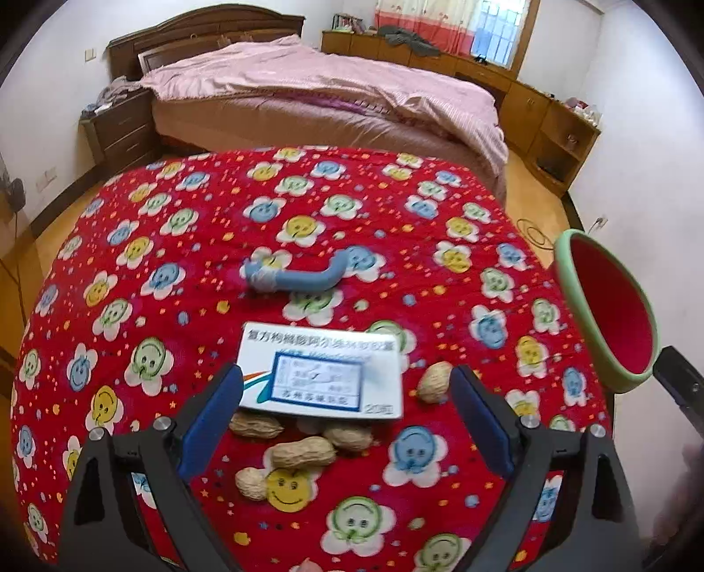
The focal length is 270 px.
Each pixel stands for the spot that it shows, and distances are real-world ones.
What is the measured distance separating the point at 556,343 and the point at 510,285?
0.238 ft

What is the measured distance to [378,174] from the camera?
11.99 inches

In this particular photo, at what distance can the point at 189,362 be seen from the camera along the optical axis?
0.479ft

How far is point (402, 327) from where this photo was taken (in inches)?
7.19

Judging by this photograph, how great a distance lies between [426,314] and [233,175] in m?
0.255

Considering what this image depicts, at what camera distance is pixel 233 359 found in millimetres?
153

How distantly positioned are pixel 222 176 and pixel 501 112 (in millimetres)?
3117

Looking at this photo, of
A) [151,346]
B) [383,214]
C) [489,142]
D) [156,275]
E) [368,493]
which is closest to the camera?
[368,493]

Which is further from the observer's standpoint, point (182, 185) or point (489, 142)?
point (489, 142)

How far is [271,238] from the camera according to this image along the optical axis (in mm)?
217

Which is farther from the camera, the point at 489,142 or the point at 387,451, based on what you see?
the point at 489,142

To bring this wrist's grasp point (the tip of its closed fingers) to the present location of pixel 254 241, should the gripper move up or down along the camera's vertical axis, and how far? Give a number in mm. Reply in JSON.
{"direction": "up", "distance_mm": 76}

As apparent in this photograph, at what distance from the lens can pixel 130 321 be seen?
0.151 metres

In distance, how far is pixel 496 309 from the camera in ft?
0.666

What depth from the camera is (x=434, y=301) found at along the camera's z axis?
199 millimetres

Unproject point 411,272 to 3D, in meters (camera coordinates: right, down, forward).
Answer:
(0.050, -0.015, 0.214)

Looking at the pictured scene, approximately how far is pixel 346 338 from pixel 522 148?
3108 mm

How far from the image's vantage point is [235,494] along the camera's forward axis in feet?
0.345

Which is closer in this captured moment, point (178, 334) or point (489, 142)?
point (178, 334)

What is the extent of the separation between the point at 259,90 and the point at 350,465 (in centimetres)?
122.0

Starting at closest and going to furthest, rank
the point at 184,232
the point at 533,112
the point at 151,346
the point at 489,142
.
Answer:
the point at 151,346, the point at 184,232, the point at 489,142, the point at 533,112

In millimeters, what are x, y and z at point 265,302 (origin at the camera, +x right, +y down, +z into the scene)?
(-57, 8, 180)

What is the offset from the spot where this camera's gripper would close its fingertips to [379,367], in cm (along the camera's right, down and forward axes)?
(1.6, 0.6, 1.1)

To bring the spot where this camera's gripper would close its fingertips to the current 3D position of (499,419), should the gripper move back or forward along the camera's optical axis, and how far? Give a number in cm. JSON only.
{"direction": "back", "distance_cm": 5.9}

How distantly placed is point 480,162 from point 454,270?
668 mm

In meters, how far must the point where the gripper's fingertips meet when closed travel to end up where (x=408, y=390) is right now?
0.052

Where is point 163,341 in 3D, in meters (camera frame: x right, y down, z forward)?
(-0.125, 0.034, 0.150)
